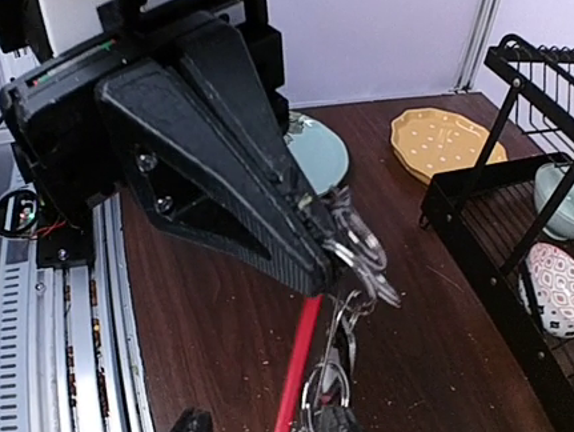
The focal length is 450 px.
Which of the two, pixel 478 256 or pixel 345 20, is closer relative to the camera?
pixel 478 256

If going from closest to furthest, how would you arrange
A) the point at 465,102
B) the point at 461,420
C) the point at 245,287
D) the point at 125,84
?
the point at 125,84
the point at 461,420
the point at 245,287
the point at 465,102

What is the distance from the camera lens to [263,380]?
16.04 inches

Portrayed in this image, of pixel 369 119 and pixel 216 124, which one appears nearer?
pixel 216 124

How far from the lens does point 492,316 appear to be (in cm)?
46.6

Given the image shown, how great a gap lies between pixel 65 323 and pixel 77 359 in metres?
0.05

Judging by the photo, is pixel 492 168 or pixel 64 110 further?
pixel 492 168

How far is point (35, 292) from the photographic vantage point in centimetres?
43.4

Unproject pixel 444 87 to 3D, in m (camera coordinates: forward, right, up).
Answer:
(0.890, 0.334, 0.266)

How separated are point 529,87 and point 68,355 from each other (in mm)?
500

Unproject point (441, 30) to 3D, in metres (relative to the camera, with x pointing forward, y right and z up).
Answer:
(0.785, 0.302, 0.351)

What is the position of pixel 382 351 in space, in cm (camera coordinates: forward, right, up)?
(44.0, 9.8, -13.7)

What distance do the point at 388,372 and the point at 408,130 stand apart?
0.41 m

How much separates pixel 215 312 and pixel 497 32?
0.74 m

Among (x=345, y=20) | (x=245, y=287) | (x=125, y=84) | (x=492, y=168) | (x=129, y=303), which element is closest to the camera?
(x=125, y=84)

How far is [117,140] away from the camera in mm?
127

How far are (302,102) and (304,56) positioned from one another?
93mm

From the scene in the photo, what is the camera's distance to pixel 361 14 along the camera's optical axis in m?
0.71

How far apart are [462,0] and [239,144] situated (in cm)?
82.4

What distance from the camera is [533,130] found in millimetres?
733

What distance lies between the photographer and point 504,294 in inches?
16.80

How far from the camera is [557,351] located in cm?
43.1

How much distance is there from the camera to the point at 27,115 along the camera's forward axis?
107 mm
